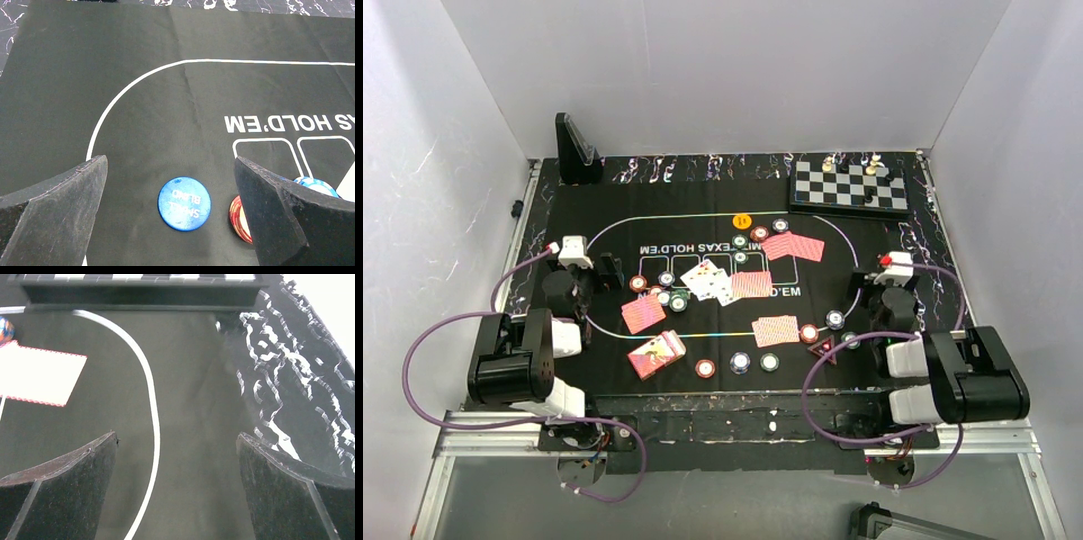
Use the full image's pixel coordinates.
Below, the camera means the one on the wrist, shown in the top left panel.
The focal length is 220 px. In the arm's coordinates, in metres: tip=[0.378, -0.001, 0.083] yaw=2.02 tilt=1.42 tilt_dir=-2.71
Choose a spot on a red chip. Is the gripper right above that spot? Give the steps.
Red chip: at (237, 219)
Going straight down, the gripper lands at: (163, 189)
Error right in the image: about 0.064 m
Error up in the image: about -0.026 m
Image right, in the arm's axes = (cos(yaw), sin(yaw)) = (cos(2.02), sin(2.02)) = (-0.434, 0.901)
Image up, in the arm's axes = (-sin(yaw), cos(yaw)) = (-0.901, -0.434)
Move = error right * image right + error up * image up = 0.064 * (-0.434, 0.901) + (-0.026) * (-0.901, -0.434) = (-0.004, 0.069) m
Goal = tip + move = (0.378, -0.001) + (-0.004, 0.069) = (0.374, 0.068) m
Distance to move = sqrt((-0.004)^2 + 0.069^2) = 0.069 m
Lined up (within 0.02 m)? 0.069 >= 0.02, so no
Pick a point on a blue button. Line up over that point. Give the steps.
Blue button: at (184, 203)
Going straight down, the gripper lands at: (163, 189)
Error right in the image: about 0.019 m
Error up in the image: about -0.013 m
Image right, in the arm's axes = (cos(yaw), sin(yaw)) = (cos(2.02), sin(2.02)) = (-0.434, 0.901)
Image up, in the arm's axes = (-sin(yaw), cos(yaw)) = (-0.901, -0.434)
Move = error right * image right + error up * image up = 0.019 * (-0.434, 0.901) + (-0.013) * (-0.901, -0.434) = (0.003, 0.023) m
Goal = tip + move = (0.378, -0.001) + (0.003, 0.023) = (0.381, 0.022) m
Distance to move = sqrt(0.003^2 + 0.023^2) = 0.023 m
Already lined up (within 0.02 m)? 0.023 >= 0.02, so no
